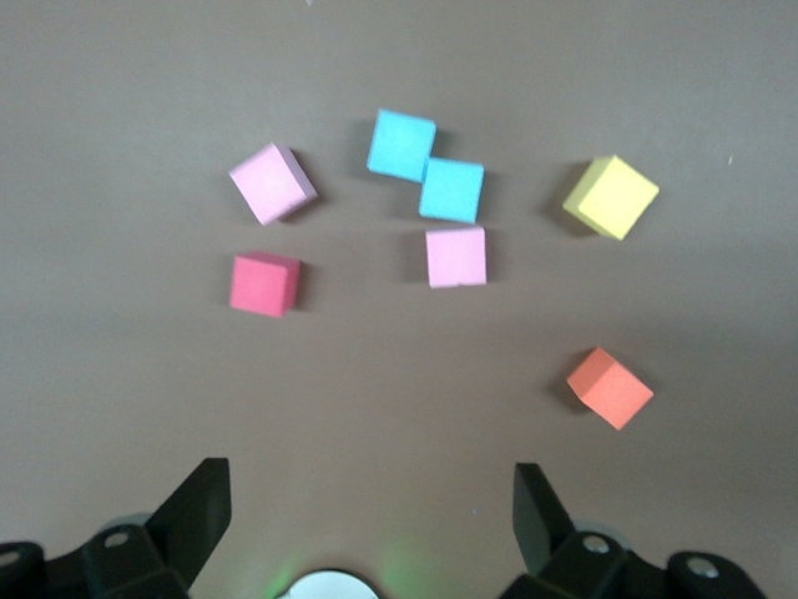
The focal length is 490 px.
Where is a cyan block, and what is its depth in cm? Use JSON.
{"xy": [403, 140], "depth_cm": 50.1}
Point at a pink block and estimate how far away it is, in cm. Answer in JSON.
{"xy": [272, 184], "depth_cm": 51.6}
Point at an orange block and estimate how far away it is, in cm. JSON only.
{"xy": [602, 381], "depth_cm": 55.2}
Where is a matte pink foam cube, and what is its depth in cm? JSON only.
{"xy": [455, 250], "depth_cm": 52.5}
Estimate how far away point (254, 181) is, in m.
0.516
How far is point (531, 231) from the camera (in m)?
0.575
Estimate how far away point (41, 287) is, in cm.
61.9
